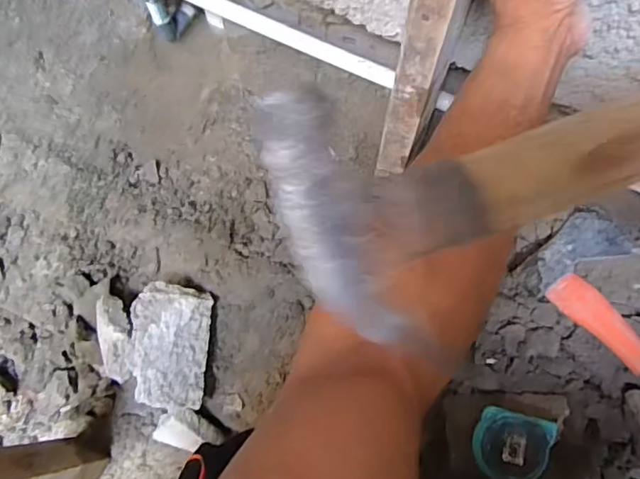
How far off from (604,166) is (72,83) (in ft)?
2.768

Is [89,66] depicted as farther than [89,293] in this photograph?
Yes

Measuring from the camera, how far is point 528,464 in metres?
0.568

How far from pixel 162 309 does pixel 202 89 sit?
0.389 metres

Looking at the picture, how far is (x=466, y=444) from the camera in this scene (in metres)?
0.620

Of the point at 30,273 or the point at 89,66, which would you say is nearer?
the point at 30,273

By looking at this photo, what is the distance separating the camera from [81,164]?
774mm

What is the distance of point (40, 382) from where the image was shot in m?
0.715

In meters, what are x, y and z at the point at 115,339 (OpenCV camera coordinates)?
(-0.238, 0.117, 0.621)

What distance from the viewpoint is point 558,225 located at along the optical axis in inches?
27.75

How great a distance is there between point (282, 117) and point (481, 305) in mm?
209

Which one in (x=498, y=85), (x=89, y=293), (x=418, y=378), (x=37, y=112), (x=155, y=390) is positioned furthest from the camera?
(x=37, y=112)

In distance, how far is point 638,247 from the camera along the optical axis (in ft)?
2.168

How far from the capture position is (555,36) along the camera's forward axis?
1.148 feet

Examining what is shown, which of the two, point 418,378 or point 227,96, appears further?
point 227,96

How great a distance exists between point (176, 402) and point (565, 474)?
1.538ft

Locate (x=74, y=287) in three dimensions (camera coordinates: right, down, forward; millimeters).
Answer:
(-326, 64, 708)

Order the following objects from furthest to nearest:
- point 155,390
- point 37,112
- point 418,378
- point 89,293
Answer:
point 37,112, point 89,293, point 155,390, point 418,378

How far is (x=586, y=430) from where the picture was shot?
2.082 feet

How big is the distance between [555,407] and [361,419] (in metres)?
0.469

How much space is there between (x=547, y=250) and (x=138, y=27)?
2.315ft

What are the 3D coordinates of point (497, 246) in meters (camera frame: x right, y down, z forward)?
(0.107, 0.004, 0.321)

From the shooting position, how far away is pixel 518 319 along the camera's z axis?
0.679m
